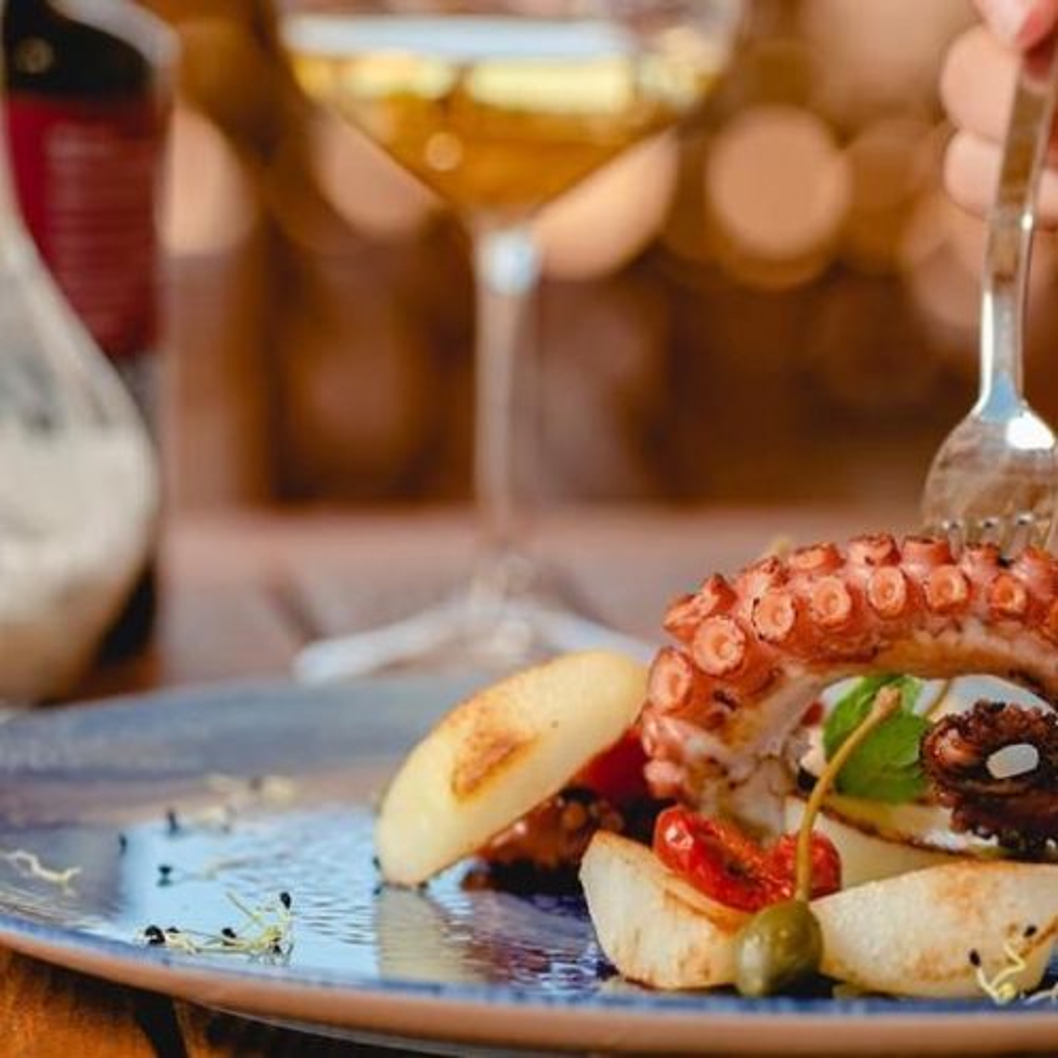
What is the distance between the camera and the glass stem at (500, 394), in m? ~1.164 m.
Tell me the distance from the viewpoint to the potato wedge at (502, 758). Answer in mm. ~741 mm.
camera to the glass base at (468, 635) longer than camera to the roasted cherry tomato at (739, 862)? Yes.
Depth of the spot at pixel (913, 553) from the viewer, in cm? ~68.8 cm.
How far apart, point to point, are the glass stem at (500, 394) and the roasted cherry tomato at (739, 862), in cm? ~47.1 cm.
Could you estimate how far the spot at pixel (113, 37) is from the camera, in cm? ~106.8 cm.
